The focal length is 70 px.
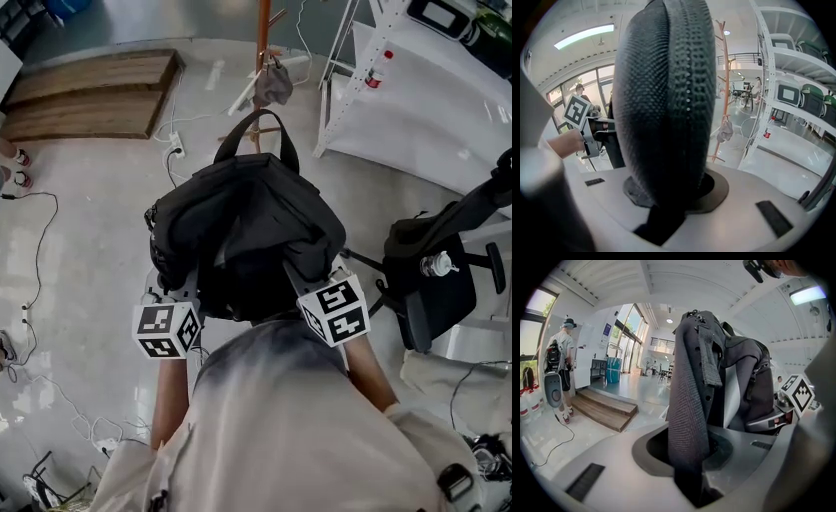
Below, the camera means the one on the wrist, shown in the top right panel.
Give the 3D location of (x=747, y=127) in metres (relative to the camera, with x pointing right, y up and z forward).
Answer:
(1.517, -0.082, 1.287)

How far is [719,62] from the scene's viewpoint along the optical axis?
4.249m

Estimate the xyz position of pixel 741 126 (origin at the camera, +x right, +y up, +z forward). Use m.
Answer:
(1.398, -0.072, 1.357)

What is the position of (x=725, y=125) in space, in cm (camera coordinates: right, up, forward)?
(44.2, -1.6, 62.7)

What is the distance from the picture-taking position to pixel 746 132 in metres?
1.152

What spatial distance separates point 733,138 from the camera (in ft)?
4.000

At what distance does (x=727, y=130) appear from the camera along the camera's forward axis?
61.5 cm

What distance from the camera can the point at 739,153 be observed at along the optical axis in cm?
105.6

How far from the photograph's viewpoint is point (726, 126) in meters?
0.622

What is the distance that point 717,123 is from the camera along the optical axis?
1809 millimetres

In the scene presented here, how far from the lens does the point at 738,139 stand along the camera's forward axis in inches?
44.89

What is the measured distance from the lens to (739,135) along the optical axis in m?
1.115
